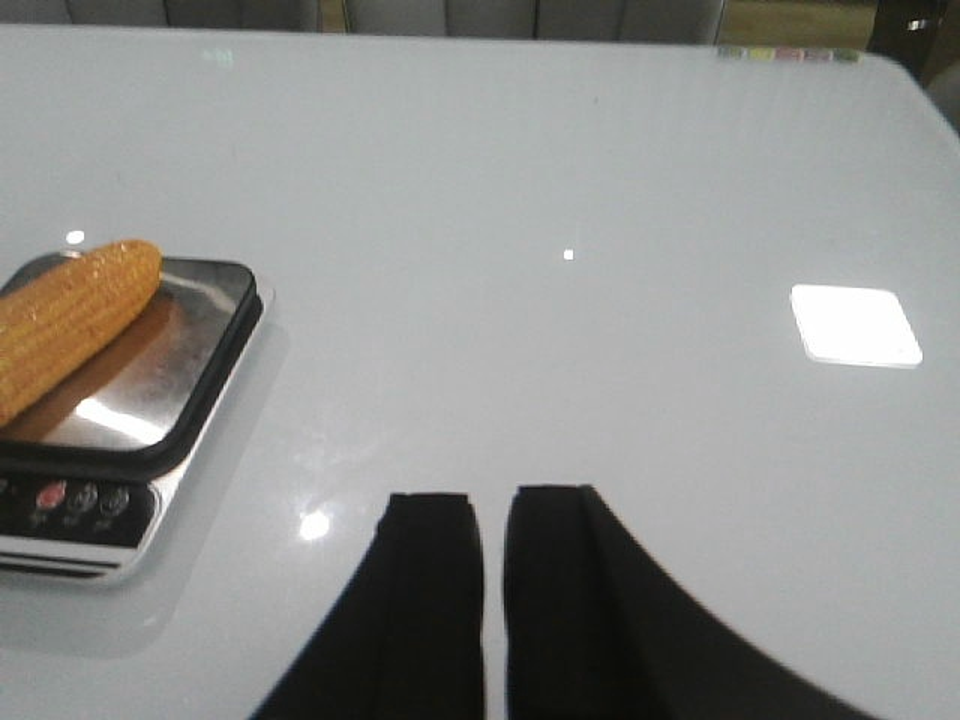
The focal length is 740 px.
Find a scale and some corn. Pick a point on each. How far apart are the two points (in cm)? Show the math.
Scale: at (95, 458), depth ~ 33.5 cm
Corn: at (62, 318), depth ~ 34.6 cm
Difference in the image plane ~ 6.7 cm
Depth difference = 34.6 - 33.5 = 1.1 cm
Distance = sqrt(difference in the image plane**2 + depth difference**2) = sqrt(6.7**2 + 1.1**2) = 6.8 cm
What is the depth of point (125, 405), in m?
0.35
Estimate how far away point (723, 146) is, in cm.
60.5
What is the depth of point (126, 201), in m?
0.54
